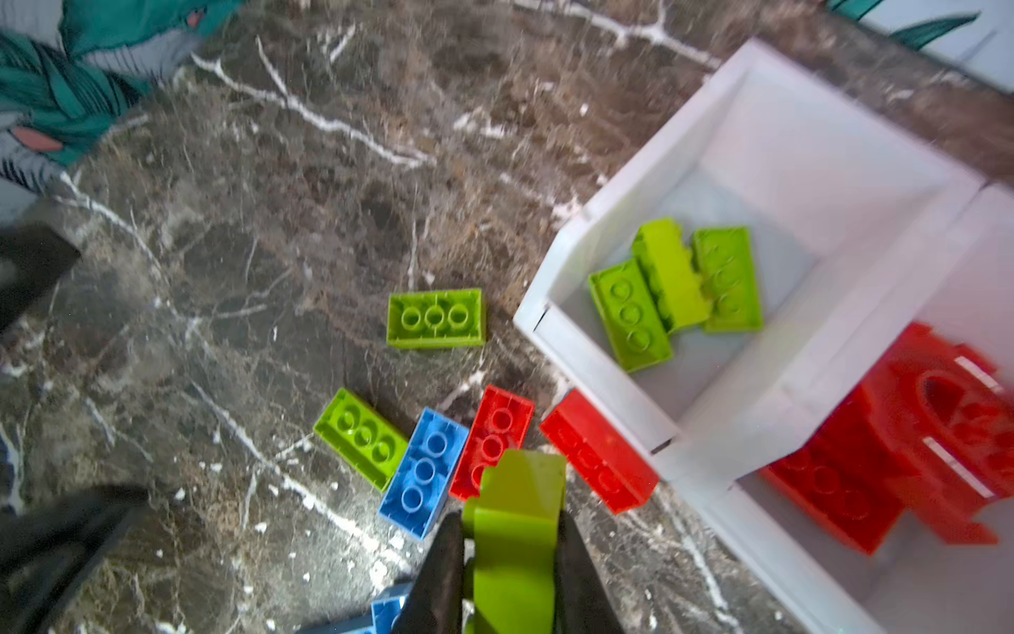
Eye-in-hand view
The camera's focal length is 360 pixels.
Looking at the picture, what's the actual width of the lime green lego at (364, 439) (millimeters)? Around 35 millimeters
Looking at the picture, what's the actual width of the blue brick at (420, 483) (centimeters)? Around 3.3 centimeters
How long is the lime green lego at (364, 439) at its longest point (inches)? Around 2.5 inches
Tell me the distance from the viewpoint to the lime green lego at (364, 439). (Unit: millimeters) Around 239 millimeters
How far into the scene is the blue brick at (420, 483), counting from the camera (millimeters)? Around 222 millimeters
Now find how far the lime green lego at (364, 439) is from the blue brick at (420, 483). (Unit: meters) Around 0.049 meters
